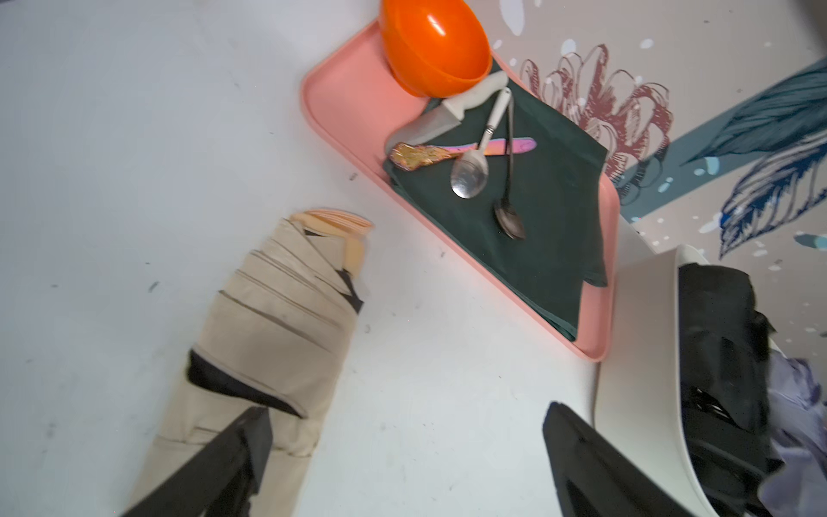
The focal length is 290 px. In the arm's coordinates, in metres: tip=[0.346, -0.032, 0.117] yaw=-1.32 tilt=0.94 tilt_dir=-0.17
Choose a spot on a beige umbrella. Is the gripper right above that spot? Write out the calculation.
Beige umbrella: at (268, 322)
Where the gripper would land: (326, 395)
Gap right in the image ~ -0.042 m
Gap up in the image ~ 0.034 m
Image right, in the arm's axes = (cos(yaw), sin(yaw)) = (cos(-1.32), sin(-1.32)) = (0.248, -0.969)
Image up, in the arm's axes = (-sin(yaw), cos(yaw)) = (0.969, 0.248)
Move = gap right * image right + gap up * image up = -0.042 * (0.248, -0.969) + 0.034 * (0.969, 0.248) = (0.023, 0.049) m
New position = tip + move = (0.346, -0.032) + (0.023, 0.049) = (0.369, 0.017) m
Length of the move = sqrt(0.023**2 + 0.049**2) = 0.054 m
Lined up (within 0.02 m)? 0.054 >= 0.02, so no
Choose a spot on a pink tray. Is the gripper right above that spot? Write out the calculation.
Pink tray: at (340, 102)
Where the gripper would land: (326, 395)
Gap right in the image ~ -0.009 m, ignoring height (the point only appears right of the landing spot because of the viewpoint)
Gap up in the image ~ 0.216 m
Image right, in the arm's axes = (cos(yaw), sin(yaw)) = (cos(-1.32), sin(-1.32)) = (0.248, -0.969)
Image up, in the arm's axes = (-sin(yaw), cos(yaw)) = (0.969, 0.248)
Move = gap right * image right + gap up * image up = -0.009 * (0.248, -0.969) + 0.216 * (0.969, 0.248) = (0.207, 0.062) m
New position = tip + move = (0.346, -0.032) + (0.207, 0.062) = (0.553, 0.030) m
Length of the move = sqrt(0.207**2 + 0.062**2) = 0.216 m
Lined up (within 0.02 m)? 0.216 >= 0.02, so no
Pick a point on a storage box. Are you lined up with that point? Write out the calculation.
Storage box: at (636, 336)
Where the gripper would land: (326, 395)
Gap right in the image ~ 0.293 m
Gap up in the image ~ 0.042 m
Image right, in the arm's axes = (cos(yaw), sin(yaw)) = (cos(-1.32), sin(-1.32)) = (0.248, -0.969)
Image up, in the arm's axes = (-sin(yaw), cos(yaw)) = (0.969, 0.248)
Move = gap right * image right + gap up * image up = 0.293 * (0.248, -0.969) + 0.042 * (0.969, 0.248) = (0.113, -0.274) m
New position = tip + move = (0.346, -0.032) + (0.113, -0.274) = (0.459, -0.306) m
Length of the move = sqrt(0.113**2 + (-0.274)**2) = 0.296 m
Lined up (within 0.02 m)? 0.296 >= 0.02, so no
